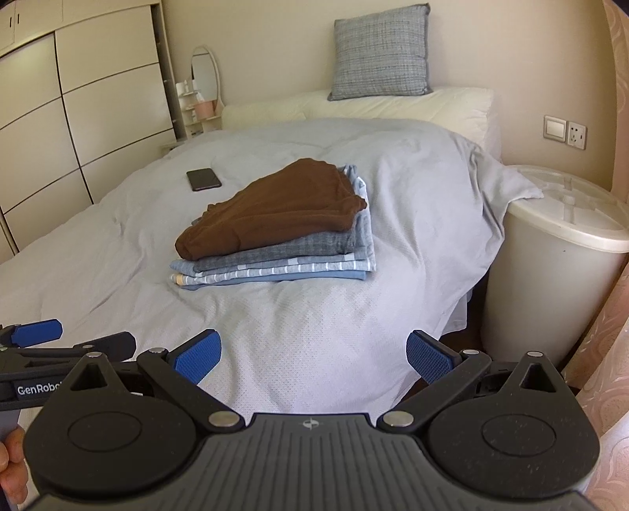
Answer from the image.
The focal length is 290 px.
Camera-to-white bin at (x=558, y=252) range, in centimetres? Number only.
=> 48.5
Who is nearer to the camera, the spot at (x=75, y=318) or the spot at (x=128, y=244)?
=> spot at (x=75, y=318)
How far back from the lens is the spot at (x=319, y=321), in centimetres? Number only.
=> 34.0
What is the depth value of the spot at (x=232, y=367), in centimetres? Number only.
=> 30.4
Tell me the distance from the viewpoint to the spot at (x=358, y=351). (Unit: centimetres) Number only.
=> 31.9
